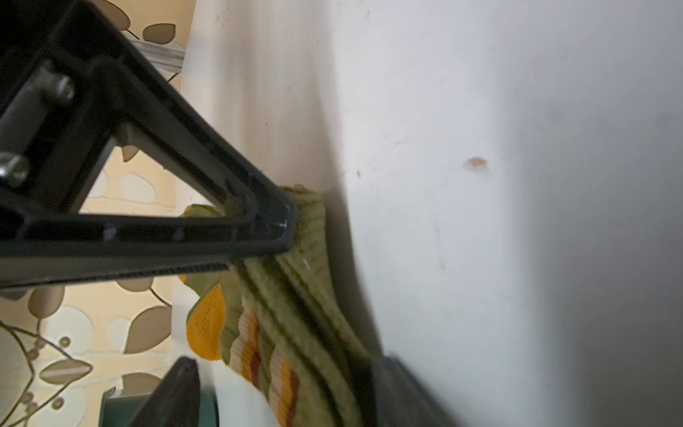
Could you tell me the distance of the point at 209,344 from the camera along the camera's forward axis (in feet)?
0.75

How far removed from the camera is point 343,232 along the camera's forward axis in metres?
0.12

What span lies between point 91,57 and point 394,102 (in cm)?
8.4

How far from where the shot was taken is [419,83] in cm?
9.0

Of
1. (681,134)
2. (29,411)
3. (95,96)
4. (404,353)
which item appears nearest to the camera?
(681,134)

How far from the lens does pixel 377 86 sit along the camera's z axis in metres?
0.10

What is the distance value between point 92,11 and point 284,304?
9.4cm

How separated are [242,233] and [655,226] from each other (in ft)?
0.27

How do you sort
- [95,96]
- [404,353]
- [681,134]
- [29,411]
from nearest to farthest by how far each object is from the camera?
[681,134] → [95,96] → [404,353] → [29,411]

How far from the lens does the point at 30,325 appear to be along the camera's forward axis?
509mm

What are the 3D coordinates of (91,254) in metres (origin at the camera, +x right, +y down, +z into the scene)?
(-0.059, 0.009, 0.071)

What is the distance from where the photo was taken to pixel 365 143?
112 mm

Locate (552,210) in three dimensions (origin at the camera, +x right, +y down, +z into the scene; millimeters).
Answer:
(37, -1, 68)

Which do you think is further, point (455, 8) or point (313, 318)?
point (313, 318)

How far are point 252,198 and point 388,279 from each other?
0.151 feet

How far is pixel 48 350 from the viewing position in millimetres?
518

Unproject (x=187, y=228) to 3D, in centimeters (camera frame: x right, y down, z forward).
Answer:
(-4.1, 0.4, 8.4)

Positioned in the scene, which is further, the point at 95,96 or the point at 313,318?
the point at 313,318

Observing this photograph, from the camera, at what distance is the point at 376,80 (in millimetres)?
105

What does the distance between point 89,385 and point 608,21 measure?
74.9cm

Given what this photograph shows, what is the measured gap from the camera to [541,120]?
0.222 feet

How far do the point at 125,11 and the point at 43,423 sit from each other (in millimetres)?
704

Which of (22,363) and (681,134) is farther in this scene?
(22,363)
